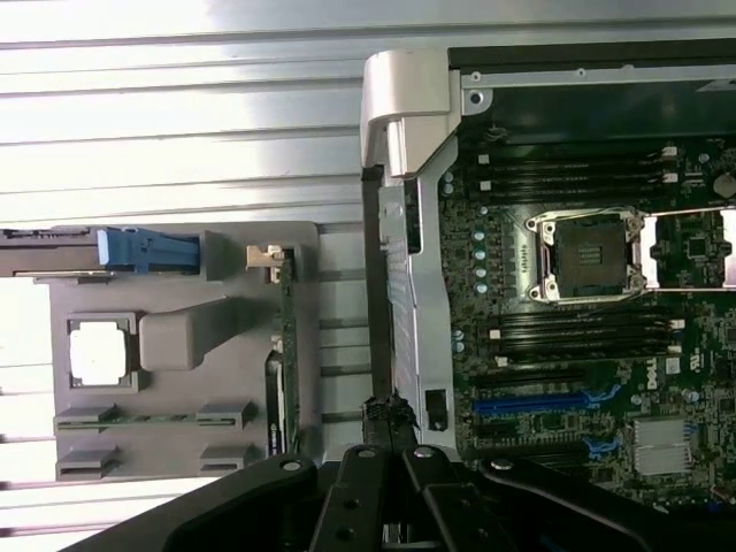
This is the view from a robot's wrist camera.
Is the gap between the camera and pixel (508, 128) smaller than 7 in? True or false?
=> false
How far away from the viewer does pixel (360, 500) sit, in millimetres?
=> 86 mm
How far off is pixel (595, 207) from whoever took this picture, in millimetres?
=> 361 mm
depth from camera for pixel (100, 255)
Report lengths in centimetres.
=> 21.0 cm
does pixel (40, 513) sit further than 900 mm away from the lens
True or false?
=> false
